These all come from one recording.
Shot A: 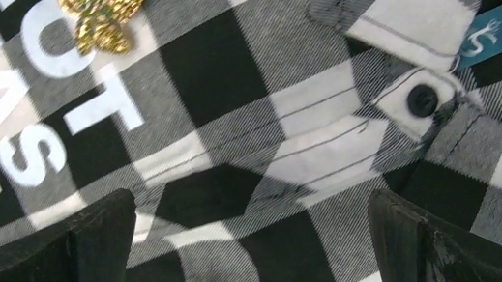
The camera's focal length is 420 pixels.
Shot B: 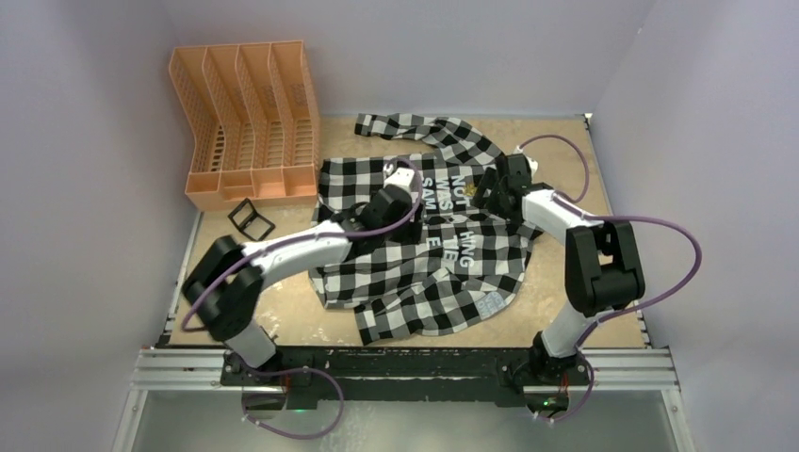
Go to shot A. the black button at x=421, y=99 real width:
1 centimetre
